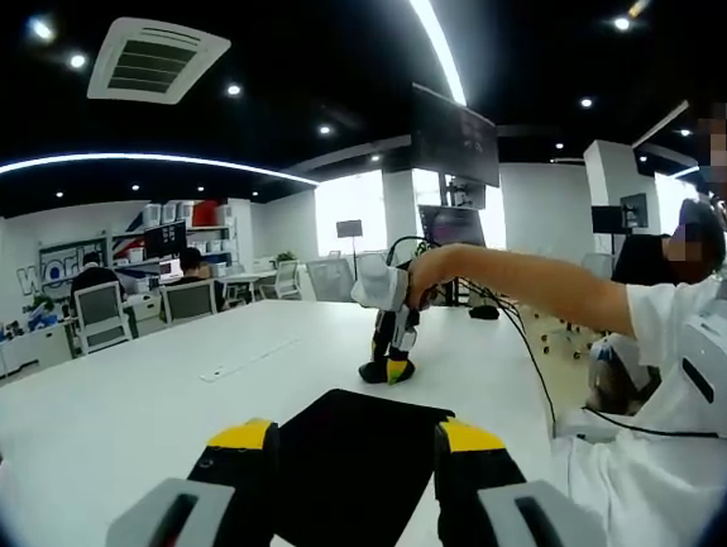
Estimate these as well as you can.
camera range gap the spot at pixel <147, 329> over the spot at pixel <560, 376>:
0.34 m
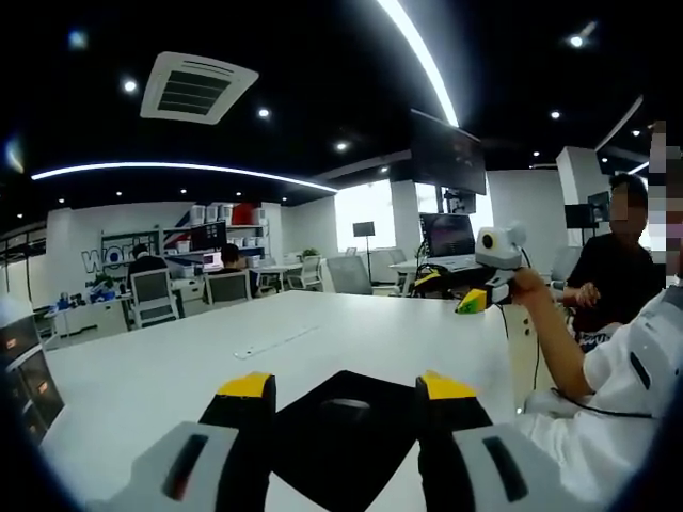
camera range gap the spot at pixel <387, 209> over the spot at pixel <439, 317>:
4.62 m
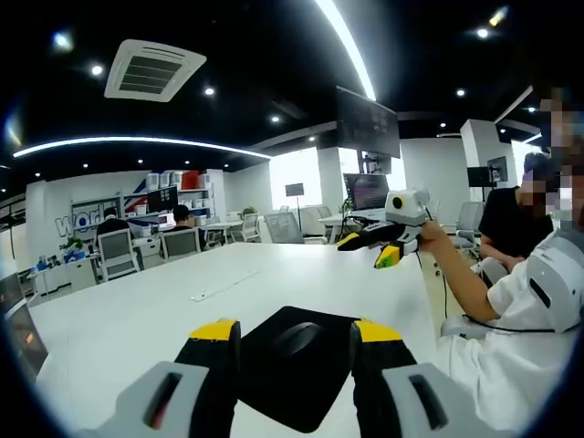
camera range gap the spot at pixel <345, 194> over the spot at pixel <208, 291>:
4.45 m
